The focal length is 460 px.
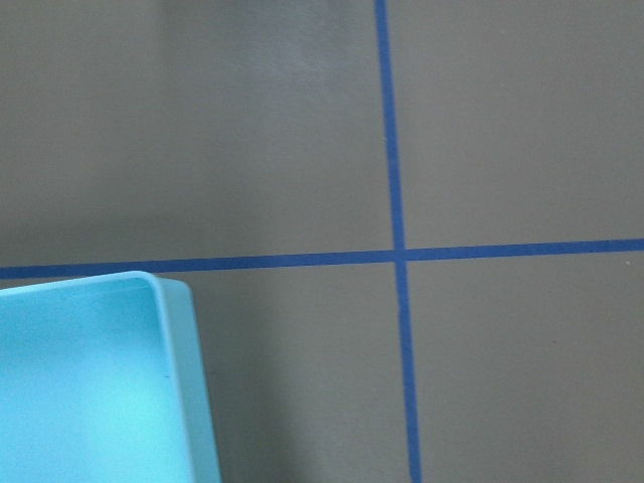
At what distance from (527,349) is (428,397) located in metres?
0.094

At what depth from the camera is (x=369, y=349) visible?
388mm

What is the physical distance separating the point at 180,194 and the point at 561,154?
1.061 ft

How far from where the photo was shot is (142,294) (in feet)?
1.253

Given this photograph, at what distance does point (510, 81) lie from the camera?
1.290ft

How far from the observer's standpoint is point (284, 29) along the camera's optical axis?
0.390 m

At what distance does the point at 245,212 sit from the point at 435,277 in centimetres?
16.8

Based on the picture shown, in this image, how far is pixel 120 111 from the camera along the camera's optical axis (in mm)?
387

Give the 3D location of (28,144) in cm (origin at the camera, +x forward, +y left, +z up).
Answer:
(38.6, 24.5, 8.0)

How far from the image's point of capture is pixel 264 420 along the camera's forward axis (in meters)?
0.386

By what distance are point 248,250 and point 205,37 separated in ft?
0.595

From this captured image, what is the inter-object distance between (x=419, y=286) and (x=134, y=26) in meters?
0.323

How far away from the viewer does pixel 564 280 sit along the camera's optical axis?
1.288 ft

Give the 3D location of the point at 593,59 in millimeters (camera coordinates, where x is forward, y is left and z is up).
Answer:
(395, -231, 154)

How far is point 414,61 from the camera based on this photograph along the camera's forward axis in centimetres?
39.2

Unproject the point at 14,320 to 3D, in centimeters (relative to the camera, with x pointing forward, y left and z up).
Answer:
(38.0, 25.2, -6.6)

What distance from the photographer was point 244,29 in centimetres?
38.9

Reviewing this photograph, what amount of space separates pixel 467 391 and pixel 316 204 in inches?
7.95
